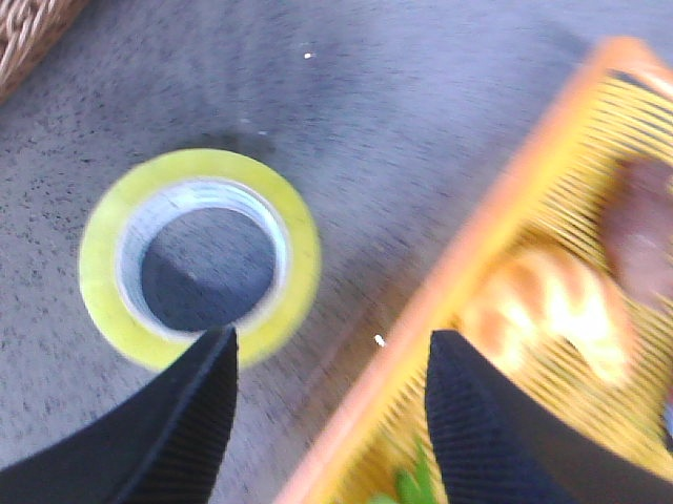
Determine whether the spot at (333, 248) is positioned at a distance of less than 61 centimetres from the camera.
Yes.

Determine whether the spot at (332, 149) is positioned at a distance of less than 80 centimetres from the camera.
Yes.

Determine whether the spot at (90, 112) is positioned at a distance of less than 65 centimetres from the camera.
Yes.

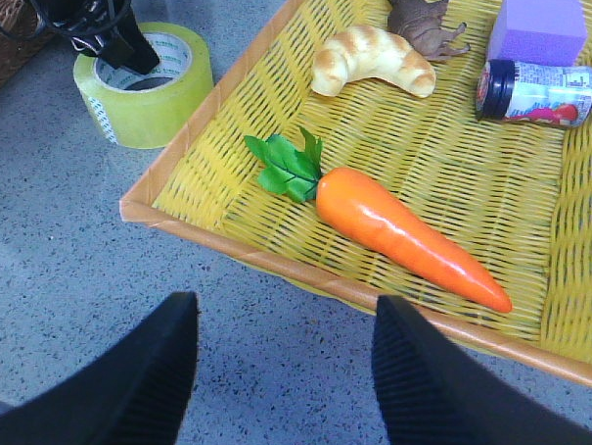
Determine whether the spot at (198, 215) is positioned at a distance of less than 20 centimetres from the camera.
No.

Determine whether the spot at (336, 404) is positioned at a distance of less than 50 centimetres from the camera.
Yes.

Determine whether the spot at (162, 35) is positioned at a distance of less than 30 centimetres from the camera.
No.

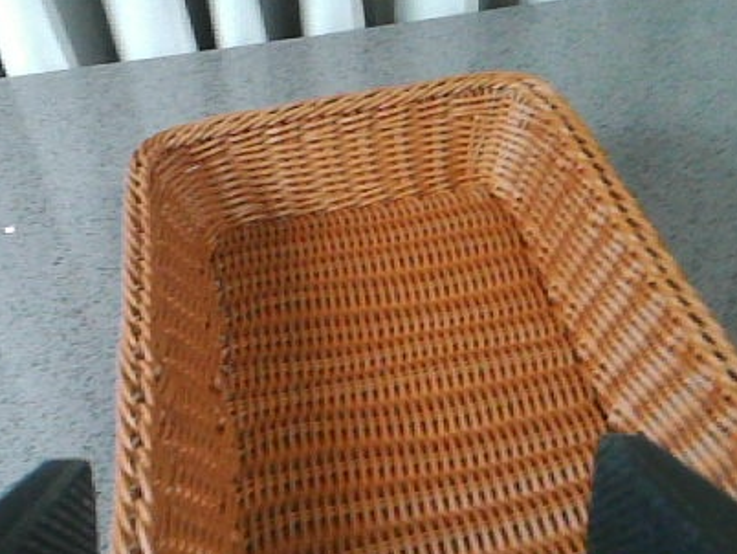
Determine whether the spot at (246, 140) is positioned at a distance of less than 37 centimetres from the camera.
No.

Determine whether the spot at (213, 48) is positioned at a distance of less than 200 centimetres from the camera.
Yes.

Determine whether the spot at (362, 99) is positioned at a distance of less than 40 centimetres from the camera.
No.

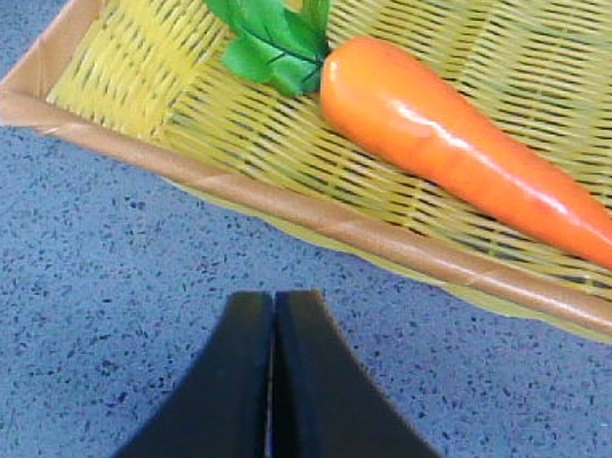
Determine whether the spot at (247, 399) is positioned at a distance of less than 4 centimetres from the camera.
No.

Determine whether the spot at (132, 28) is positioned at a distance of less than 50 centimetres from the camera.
Yes.

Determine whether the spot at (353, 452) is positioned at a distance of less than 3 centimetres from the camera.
No.

